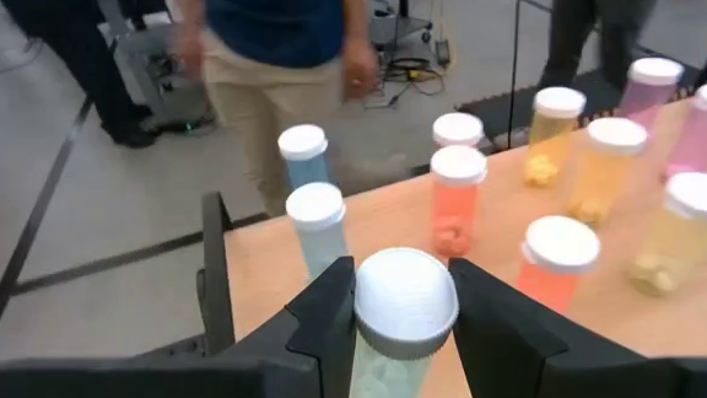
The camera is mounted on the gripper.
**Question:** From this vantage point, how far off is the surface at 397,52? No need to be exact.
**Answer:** 2889 millimeters

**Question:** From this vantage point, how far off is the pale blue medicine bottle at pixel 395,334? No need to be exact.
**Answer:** 81 millimeters

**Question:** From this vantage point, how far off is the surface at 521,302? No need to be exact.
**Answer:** 74 millimeters

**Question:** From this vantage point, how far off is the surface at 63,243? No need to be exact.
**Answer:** 1770 millimeters

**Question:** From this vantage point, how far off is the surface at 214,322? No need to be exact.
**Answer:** 208 millimeters

